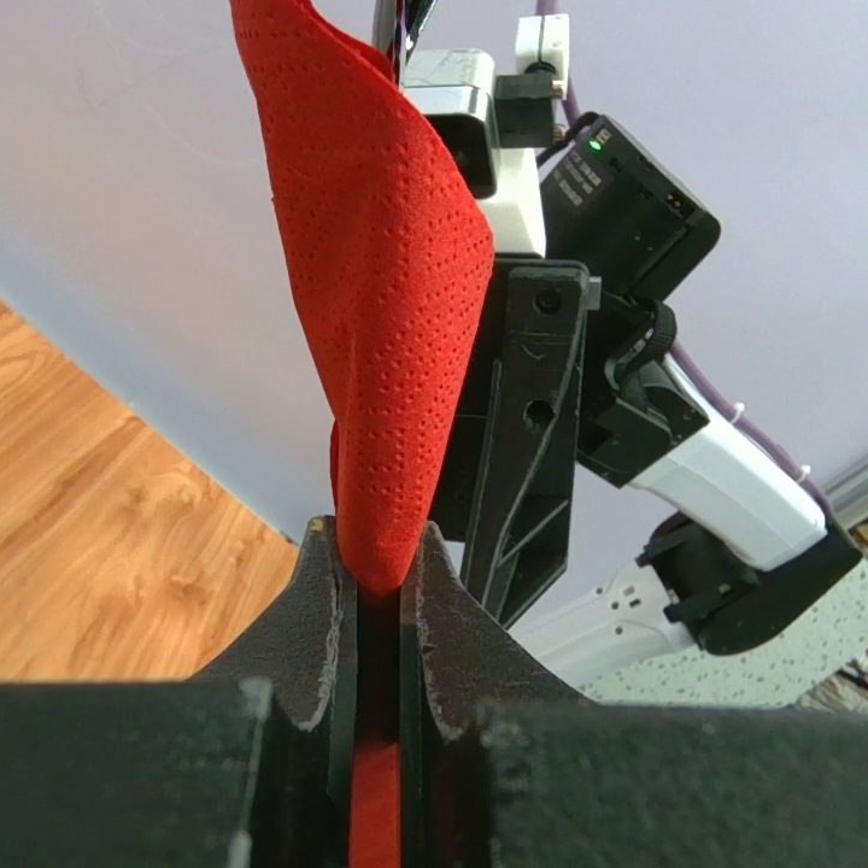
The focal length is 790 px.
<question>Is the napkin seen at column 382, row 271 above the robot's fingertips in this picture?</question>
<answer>yes</answer>
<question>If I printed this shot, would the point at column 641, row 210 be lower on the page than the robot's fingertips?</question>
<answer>no</answer>
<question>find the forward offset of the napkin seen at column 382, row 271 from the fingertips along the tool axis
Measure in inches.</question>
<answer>0.2 in</answer>
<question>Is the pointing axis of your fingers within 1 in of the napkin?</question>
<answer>no</answer>
